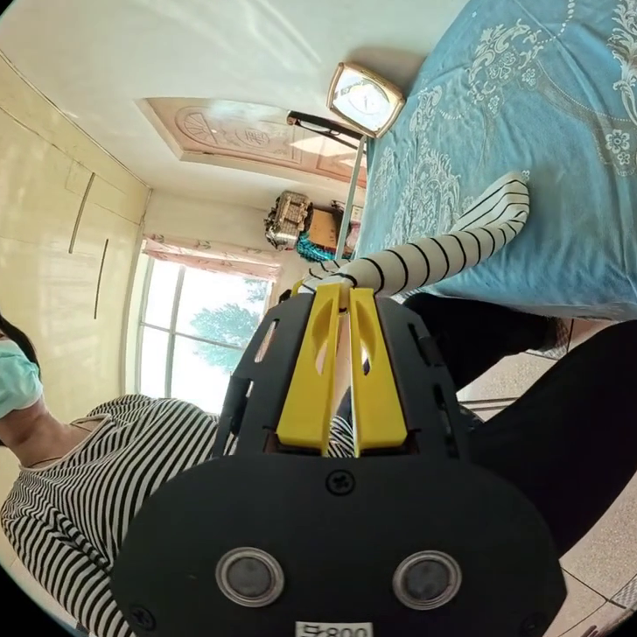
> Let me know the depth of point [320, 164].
2.63m.
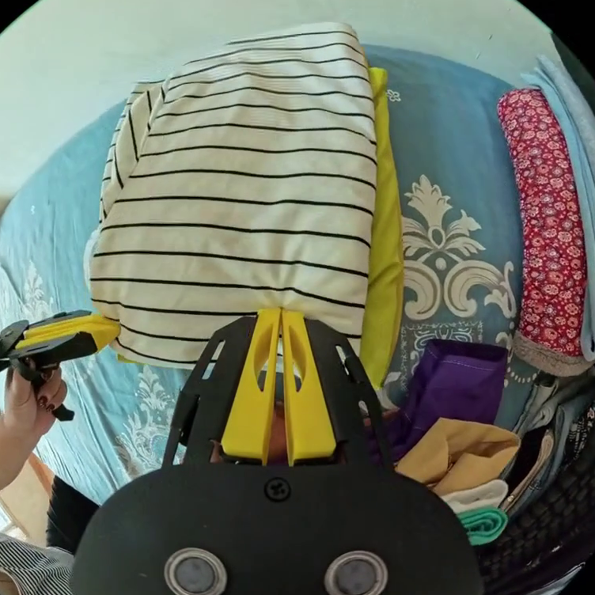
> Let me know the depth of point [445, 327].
0.27m.
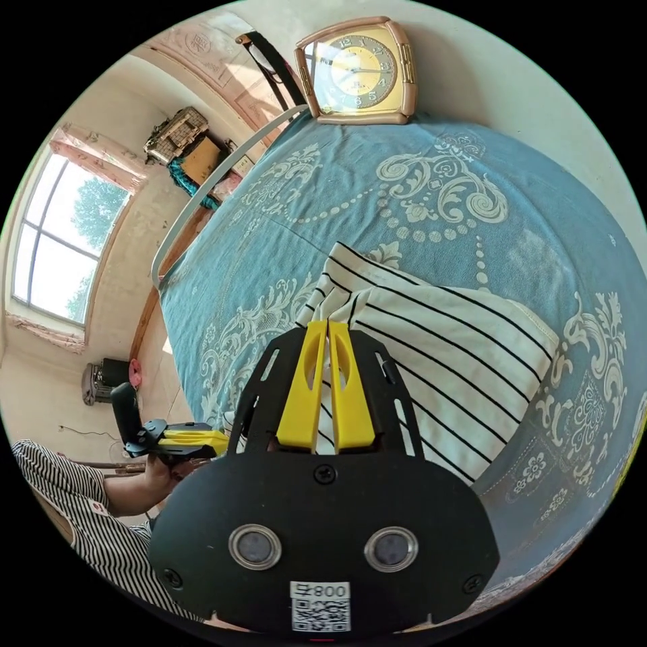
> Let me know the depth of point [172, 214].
2.30m.
